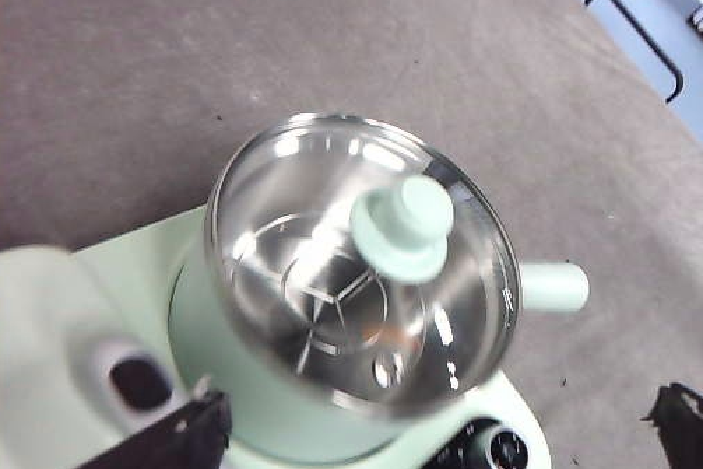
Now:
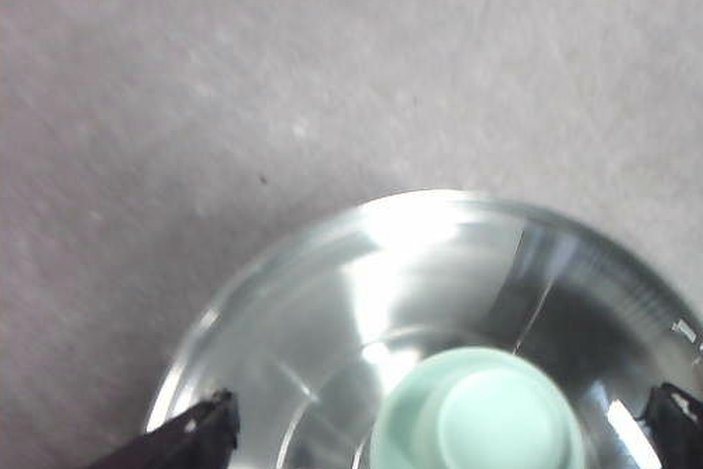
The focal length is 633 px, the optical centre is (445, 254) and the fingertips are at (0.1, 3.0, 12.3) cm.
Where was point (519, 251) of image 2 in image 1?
[427, 176]
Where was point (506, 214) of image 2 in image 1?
[426, 152]
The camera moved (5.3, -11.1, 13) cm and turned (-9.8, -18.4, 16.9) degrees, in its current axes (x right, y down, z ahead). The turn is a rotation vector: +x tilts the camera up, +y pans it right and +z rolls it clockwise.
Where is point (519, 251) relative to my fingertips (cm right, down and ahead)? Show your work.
In image 1: (427, 176)
Lens distortion: small
Corrected for the turn = (427, 176) rotated by (9.8, 18.4, -16.9) degrees = (595, 36)
Parallax in y = 36 − 251 = -215 px
Pixels from centre = 36 − 254 = -218 px
Depth = (focal length × move down − pixels from centre × move ahead) / parallax = (633 × (-11.1) − (-218) × 13) / (-215) = (-7026.3 − (-2834)) / (-215) = -4192.3 / (-215) = 19.5 cm
Right of the camera = (x − centre x) × depth / focal length = (519 − 445) × 19.5 / 633 = 2.3 cm
Down from the camera = (y − centre y) × depth / focal length = (251 − 254) × 19.5 / 633 = -0.1 cm
Offset = (right, down, depth) − fingertips = (2.3, -0.1, 19.5) − (0.1, 3.0, 12.3) = (2.2, -3.1, 7.2) cm
If I closed now, would that point be between the fingertips? no
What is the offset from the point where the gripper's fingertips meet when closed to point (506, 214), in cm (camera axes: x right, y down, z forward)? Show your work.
In image 1: (426, 152)
Lens distortion: small
Corrected for the turn = (426, 152) rotated by (9.8, 18.4, -16.9) degrees = (587, 11)
Parallax in y = 11 − 214 = -203 px
Pixels from centre = 11 − 254 = -243 px
Depth = (focal length × move down − pixels from centre × move ahead) / parallax = (633 × (-11.1) − (-243) × 13) / (-203) = (-7026.3 − (-3159)) / (-203) = -3867.3 / (-203) = 19.1 cm
Right of the camera = (x − centre x) × depth / focal length = (506 − 445) × 19.1 / 633 = 1.8 cm
Down from the camera = (y − centre y) × depth / focal length = (214 − 254) × 19.1 / 633 = -1.2 cm
Offset = (right, down, depth) − fingertips = (1.8, -1.2, 19.1) − (0.1, 3.0, 12.3) = (1.7, -4.2, 6.8) cm
If I closed now, would that point be between the fingertips? no
